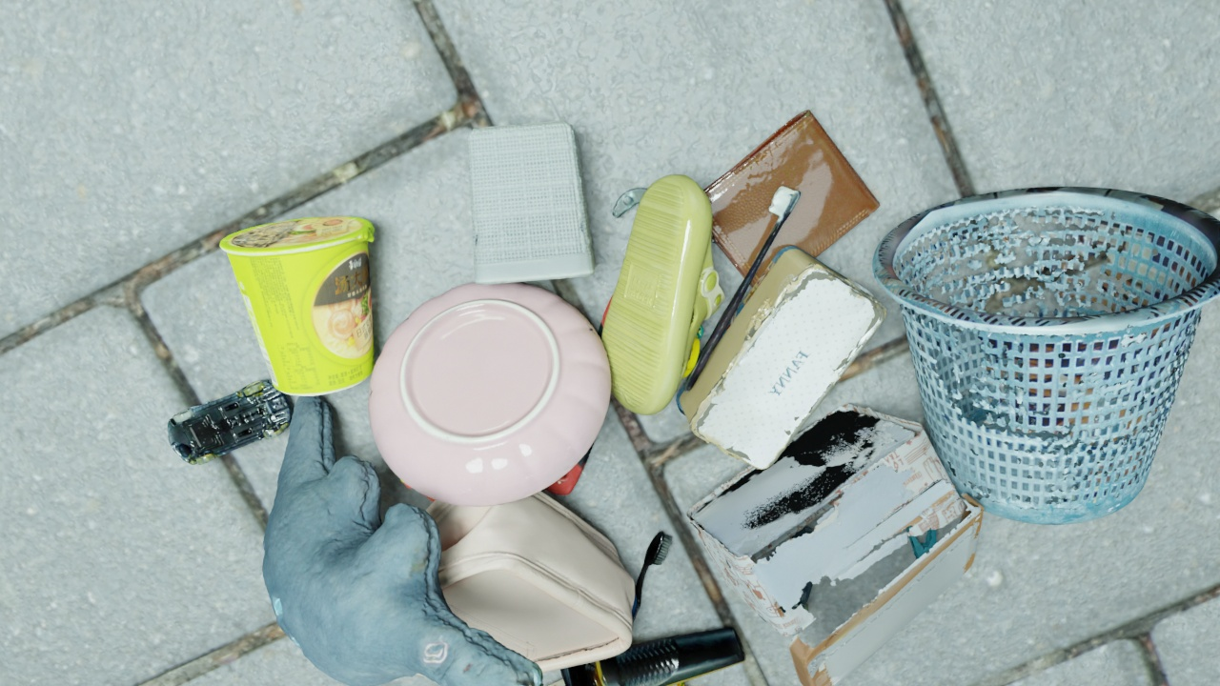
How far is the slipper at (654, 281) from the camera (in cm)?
67.8
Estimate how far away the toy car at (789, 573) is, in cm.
76.9
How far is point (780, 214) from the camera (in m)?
0.684
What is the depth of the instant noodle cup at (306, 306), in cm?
68.8
